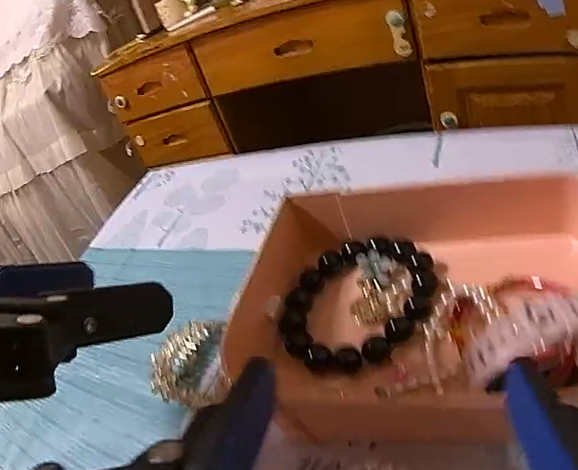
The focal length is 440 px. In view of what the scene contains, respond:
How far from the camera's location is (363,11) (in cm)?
73.6

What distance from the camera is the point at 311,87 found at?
4.090 feet

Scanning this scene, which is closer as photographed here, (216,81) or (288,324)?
(288,324)

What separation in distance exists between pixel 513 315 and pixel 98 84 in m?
1.334

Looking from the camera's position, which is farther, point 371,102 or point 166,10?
point 371,102

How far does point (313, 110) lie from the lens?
1.287m

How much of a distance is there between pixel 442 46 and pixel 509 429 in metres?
0.747

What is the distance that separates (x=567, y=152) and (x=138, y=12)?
1.299 meters

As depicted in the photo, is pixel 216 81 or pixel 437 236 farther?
pixel 216 81

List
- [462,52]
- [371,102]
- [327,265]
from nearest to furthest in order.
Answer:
[327,265], [462,52], [371,102]

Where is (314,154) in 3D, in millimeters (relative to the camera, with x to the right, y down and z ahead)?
(21, -71, 387)

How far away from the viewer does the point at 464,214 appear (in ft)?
0.754

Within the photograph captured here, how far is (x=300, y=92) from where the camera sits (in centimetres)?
125.0

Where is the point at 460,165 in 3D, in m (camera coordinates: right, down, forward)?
(0.125, -0.053, 0.303)

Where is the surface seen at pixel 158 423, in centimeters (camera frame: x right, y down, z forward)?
(-8.2, 10.8, 23.4)

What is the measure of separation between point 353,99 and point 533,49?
618mm

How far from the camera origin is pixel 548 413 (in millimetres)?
78

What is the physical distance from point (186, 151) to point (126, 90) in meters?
0.238

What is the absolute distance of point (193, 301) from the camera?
30.2 cm

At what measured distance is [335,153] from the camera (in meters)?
0.377

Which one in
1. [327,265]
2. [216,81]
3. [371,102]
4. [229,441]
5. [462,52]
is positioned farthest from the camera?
[371,102]

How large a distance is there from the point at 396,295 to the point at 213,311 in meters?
0.124

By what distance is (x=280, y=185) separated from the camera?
0.370 m
